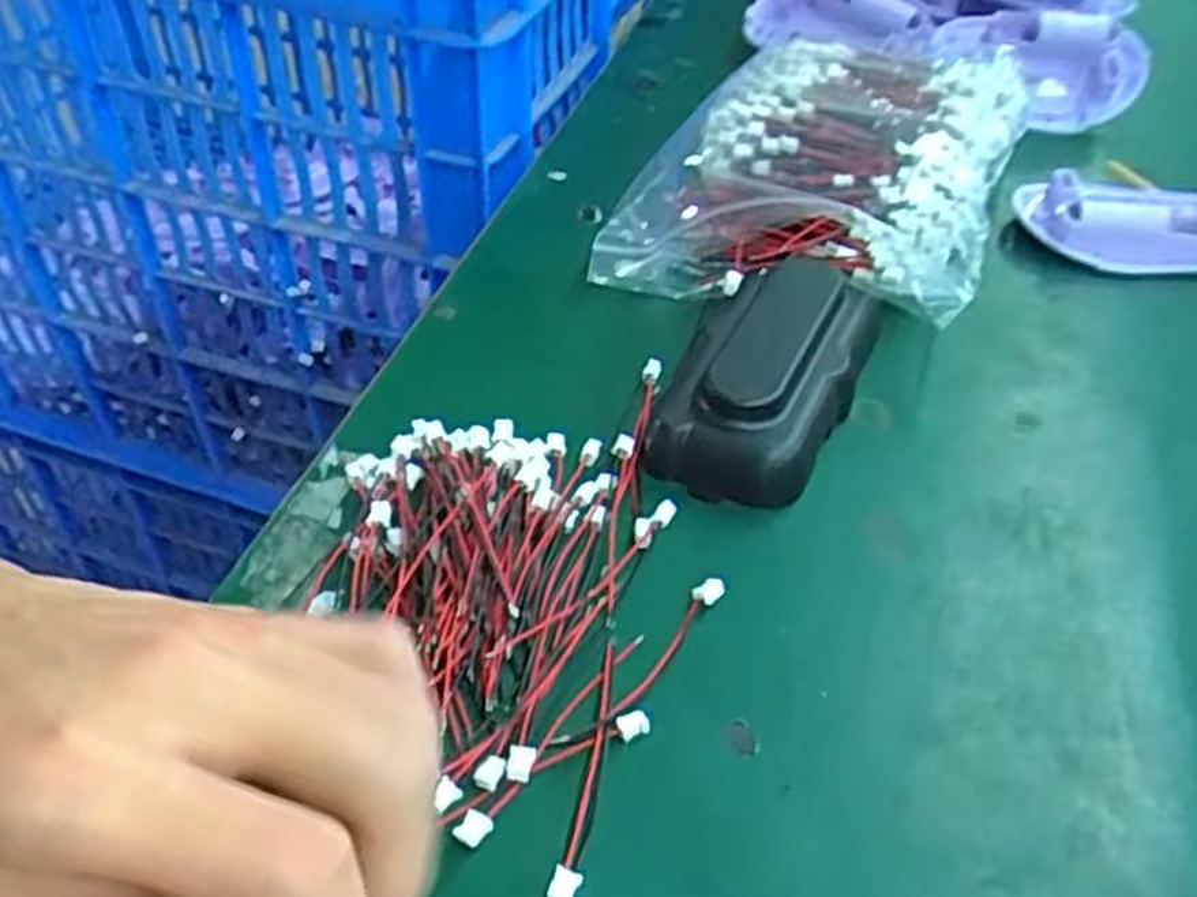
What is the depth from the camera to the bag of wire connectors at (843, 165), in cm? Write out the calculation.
Edges: (594, 238), (981, 277)
Actual size across the view ≈ 15.6 cm
Size in pixels = √((981 − 594)² + (277 − 238)²) = 389 px
Focal length ≈ 1010 px
Distance from the camera = focal length × actual size / size in pixels = 1010 × 15.6 / 389 = 40.5 cm
